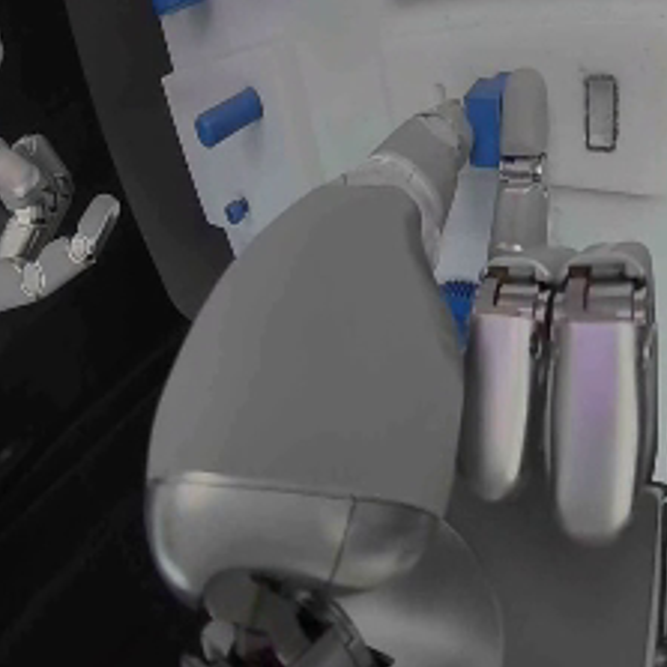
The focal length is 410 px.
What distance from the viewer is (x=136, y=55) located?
1.028ft

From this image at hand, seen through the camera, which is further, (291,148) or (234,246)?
(234,246)

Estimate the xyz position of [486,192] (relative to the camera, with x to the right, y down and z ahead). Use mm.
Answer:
(64, -47, 161)

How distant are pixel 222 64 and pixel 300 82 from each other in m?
0.055

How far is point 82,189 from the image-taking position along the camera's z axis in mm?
925

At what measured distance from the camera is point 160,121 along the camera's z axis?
0.333m

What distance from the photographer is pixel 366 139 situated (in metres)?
0.189

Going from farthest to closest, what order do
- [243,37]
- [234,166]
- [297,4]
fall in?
[234,166]
[243,37]
[297,4]

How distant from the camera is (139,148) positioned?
0.394 metres

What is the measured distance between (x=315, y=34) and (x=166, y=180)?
0.257 meters

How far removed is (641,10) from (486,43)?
0.055 meters

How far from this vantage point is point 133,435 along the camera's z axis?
3.388ft

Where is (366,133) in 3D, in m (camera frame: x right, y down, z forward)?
(0.014, -0.076, 0.187)

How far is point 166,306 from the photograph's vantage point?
48.46 inches

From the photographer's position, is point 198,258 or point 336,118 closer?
point 336,118

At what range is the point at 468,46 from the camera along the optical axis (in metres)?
0.125

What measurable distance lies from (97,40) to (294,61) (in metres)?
0.318

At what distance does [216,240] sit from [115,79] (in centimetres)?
18.0

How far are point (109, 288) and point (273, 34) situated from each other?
3.444 feet

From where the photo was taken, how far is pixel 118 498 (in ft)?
3.039

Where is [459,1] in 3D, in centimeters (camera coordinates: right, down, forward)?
(4.2, -9.7, 12.4)

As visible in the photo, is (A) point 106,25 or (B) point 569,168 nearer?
(B) point 569,168

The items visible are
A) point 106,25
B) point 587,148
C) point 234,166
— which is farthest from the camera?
point 106,25
